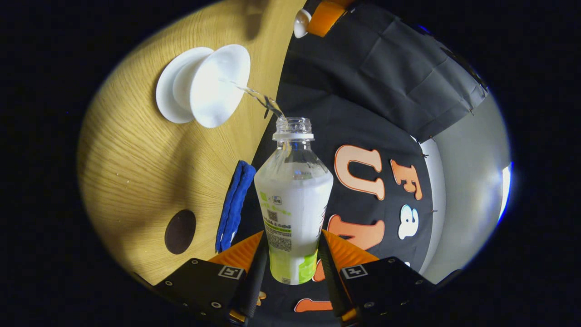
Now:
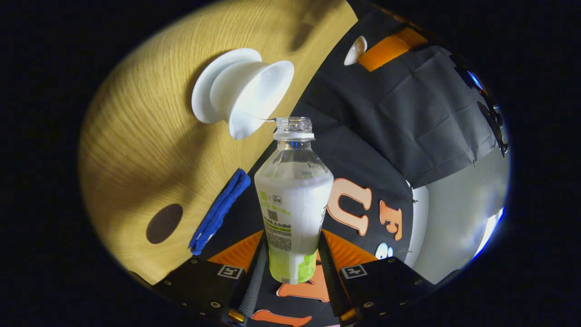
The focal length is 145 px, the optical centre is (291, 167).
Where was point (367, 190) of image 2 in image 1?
[374, 151]
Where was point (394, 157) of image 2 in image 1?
[393, 115]
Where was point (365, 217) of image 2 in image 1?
[379, 180]
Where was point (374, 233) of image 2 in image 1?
[393, 195]
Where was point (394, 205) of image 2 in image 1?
[405, 162]
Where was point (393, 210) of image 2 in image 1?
[406, 167]
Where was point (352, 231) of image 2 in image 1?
[369, 197]
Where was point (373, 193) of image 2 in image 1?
[381, 154]
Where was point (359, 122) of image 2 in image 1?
[346, 88]
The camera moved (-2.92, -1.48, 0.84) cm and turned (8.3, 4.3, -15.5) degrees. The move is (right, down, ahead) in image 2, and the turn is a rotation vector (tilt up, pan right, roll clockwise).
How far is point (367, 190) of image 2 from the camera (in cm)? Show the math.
Match in image 1: (374, 151)
Lens distortion: too large to triangulate
Estimated depth ≈ 78.6 cm
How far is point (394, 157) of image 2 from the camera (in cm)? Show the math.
Match in image 1: (393, 115)
Lens distortion: too large to triangulate
Estimated depth ≈ 94.4 cm
